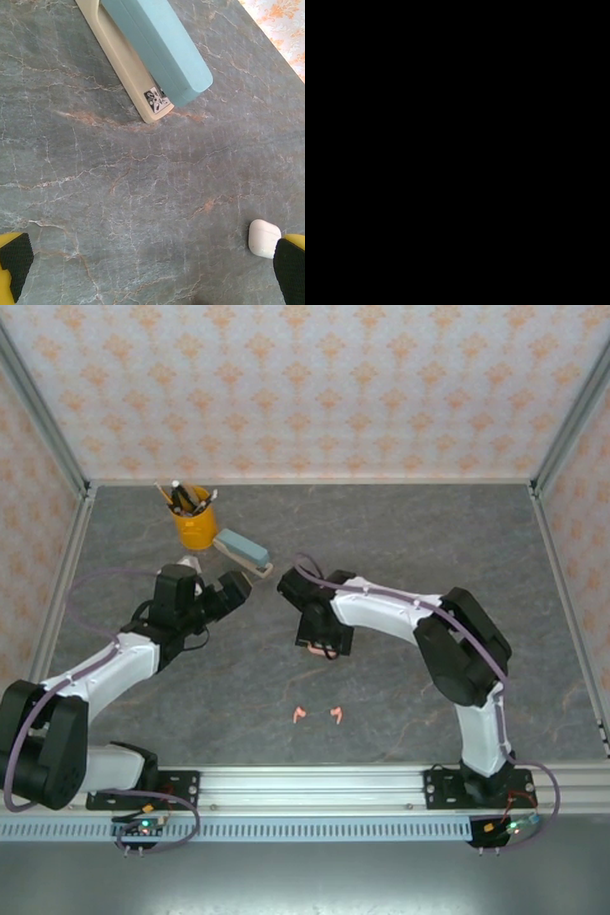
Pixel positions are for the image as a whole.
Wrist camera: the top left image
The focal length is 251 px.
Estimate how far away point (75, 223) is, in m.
0.180
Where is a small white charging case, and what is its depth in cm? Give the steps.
Pixel: (264, 238)
Opposite edges: (256, 255), (269, 223)
Apparent size = sqrt((269 - 256)^2 + (255 - 223)^2) = 35 px
Physical size: about 4.5 cm
Distance from the camera = focal length * physical size / apparent size = 251 * 4.5 / 35 = 32.3 cm
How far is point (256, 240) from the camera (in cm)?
30.7
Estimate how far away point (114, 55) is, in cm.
21.2
